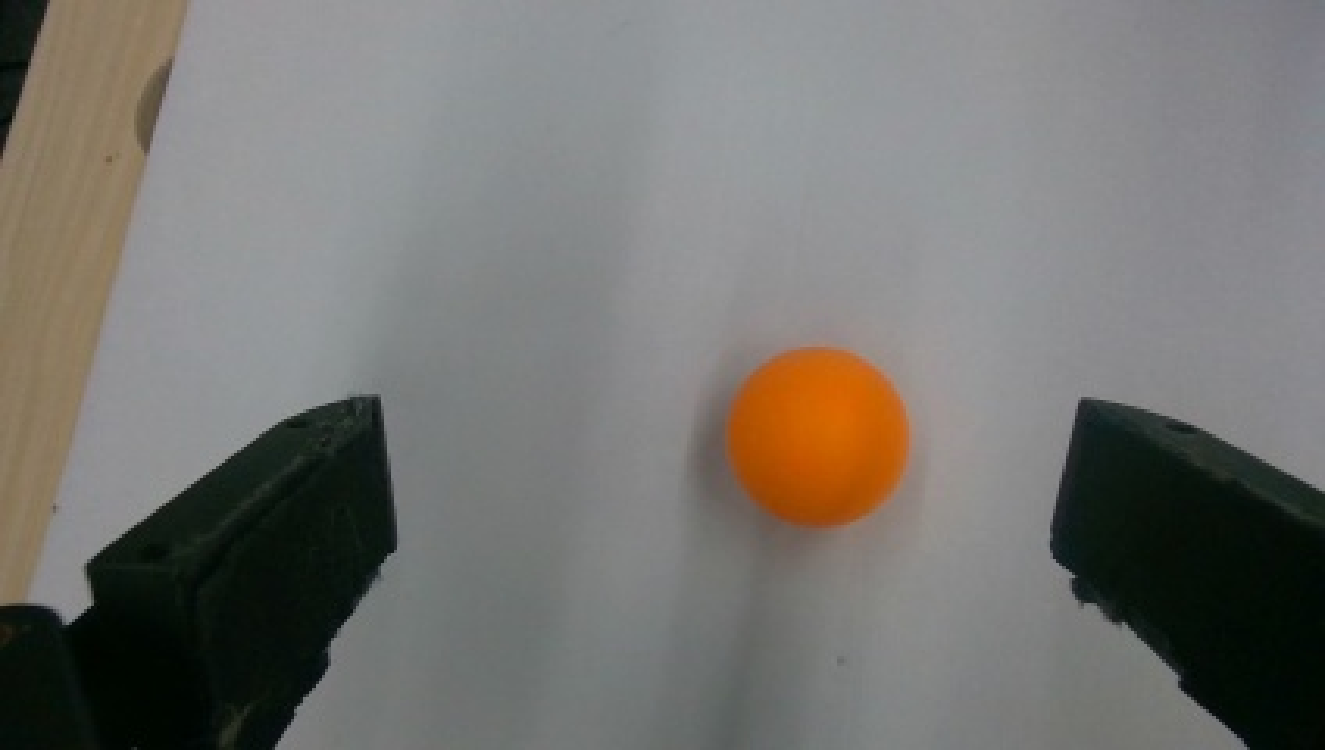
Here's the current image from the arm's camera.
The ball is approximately 40 millimetres in width.
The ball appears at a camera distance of 139 millimetres.
